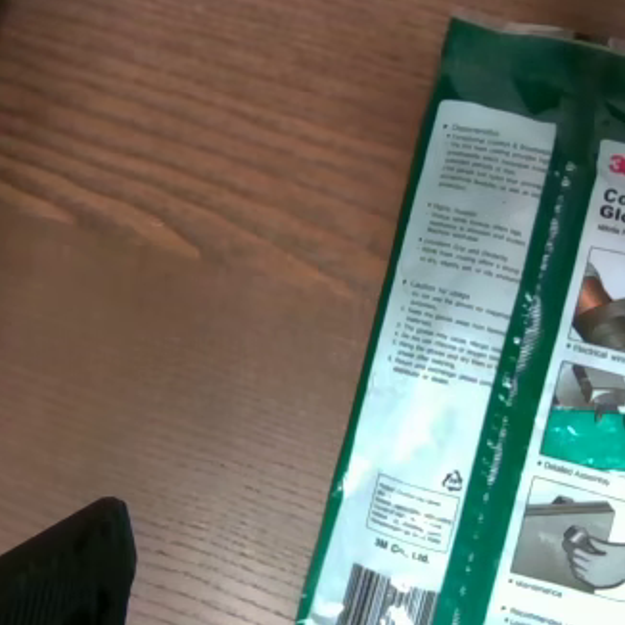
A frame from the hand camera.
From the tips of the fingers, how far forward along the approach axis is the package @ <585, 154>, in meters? It's 0.189 meters.
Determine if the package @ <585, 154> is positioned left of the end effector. no
